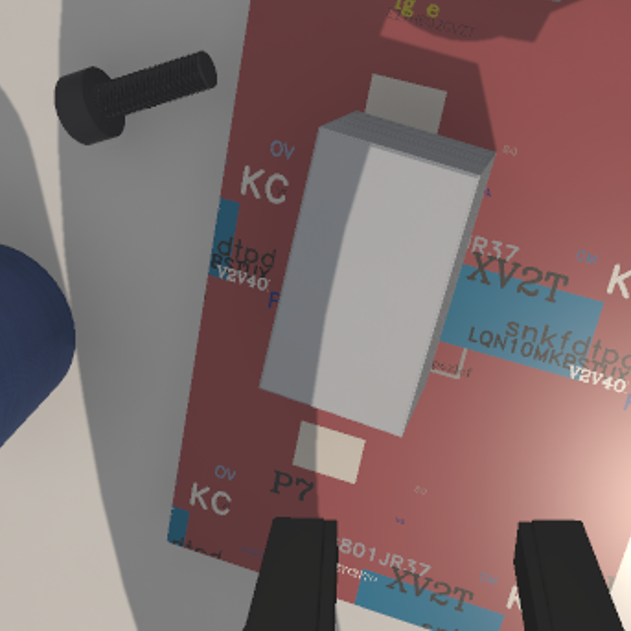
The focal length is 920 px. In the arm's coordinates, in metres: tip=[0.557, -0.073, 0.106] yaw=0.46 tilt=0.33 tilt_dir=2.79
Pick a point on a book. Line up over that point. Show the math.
Book: at (547, 282)
Where the gripper would land: (504, 298)
Error right in the picture ≈ 0.012 m
Error up in the picture ≈ 0.006 m
Picture right, in the arm's axes = (cos(yaw), sin(yaw)) = (cos(0.46), sin(0.46)) = (0.896, 0.444)
Picture up, in the arm's axes = (-sin(yaw), cos(yaw)) = (-0.444, 0.896)
Move = error right × picture right + error up × picture up = 0.012 × (0.896, 0.444) + 0.006 × (-0.444, 0.896) = (0.008, 0.011) m
Goal = tip + move = (0.557, -0.073) + (0.008, 0.011) = (0.565, -0.062) m
Length of the move = √(0.008² + 0.011²) = 0.014 m
Lined up before moving (within 0.02 m)? 0.014 < 0.02, so yes
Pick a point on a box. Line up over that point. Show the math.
Box: at (374, 267)
Where the gripper would land: (504, 298)
Error right in the picture ≈ -0.032 m
Error up in the picture ≈ 0.019 m
Picture right, in the arm's axes = (cos(yaw), sin(yaw)) = (cos(0.46), sin(0.46)) = (0.896, 0.444)
Picture up, in the arm's axes = (-sin(yaw), cos(yaw)) = (-0.444, 0.896)
Move = error right × picture right + error up × picture up = -0.032 × (0.896, 0.444) + 0.019 × (-0.444, 0.896) = (-0.037, 0.003) m
Goal = tip + move = (0.557, -0.073) + (-0.037, 0.003) = (0.520, -0.070) m
Length of the move = √((-0.037)² + 0.003²) = 0.037 m
Lined up before moving (within 0.02 m)? 0.037 ≥ 0.02, so no
